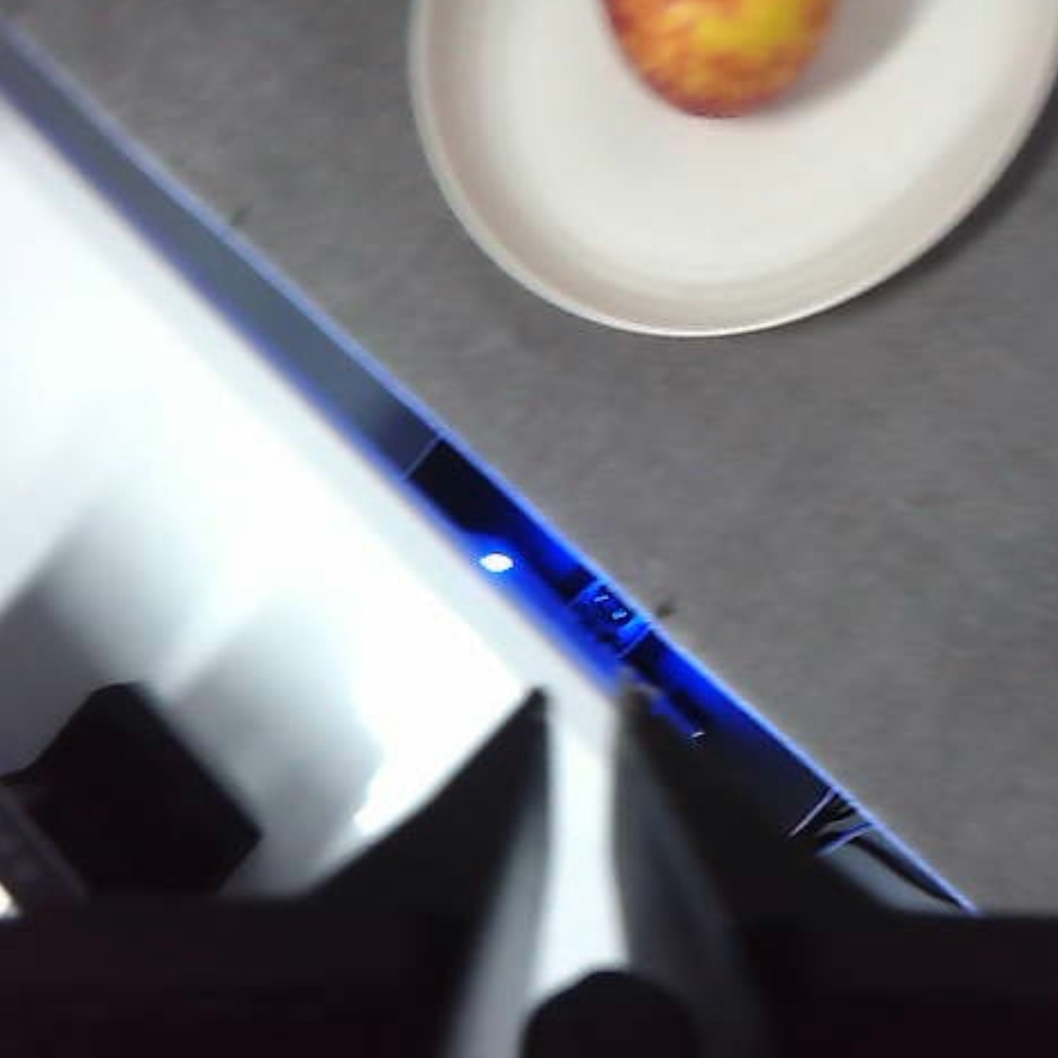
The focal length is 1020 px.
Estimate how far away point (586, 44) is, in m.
0.348
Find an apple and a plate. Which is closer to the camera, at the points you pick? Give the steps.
Apple: at (726, 23), depth: about 27.9 cm
Plate: at (760, 224), depth: about 33.2 cm
Depths: 27.9 < 33.2
Closer to the camera: apple
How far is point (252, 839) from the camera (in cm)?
38.0
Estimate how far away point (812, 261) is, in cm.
32.5
